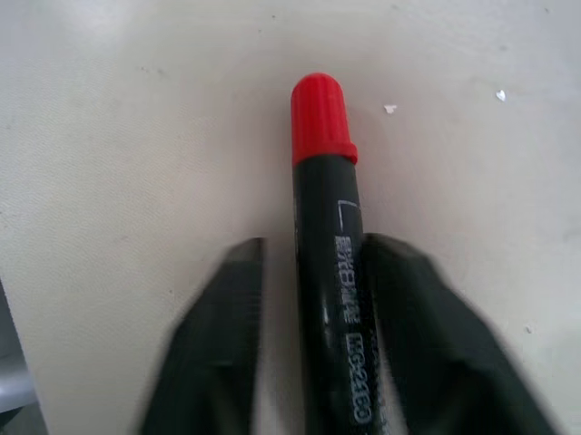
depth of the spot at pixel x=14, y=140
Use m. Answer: 0.128
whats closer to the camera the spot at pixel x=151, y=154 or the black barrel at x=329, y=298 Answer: black barrel at x=329, y=298
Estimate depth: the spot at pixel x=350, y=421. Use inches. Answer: 3.1
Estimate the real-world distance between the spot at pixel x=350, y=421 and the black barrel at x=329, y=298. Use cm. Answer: 2.8
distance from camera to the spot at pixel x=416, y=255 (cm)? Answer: 7.7
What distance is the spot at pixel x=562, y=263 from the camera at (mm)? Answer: 103
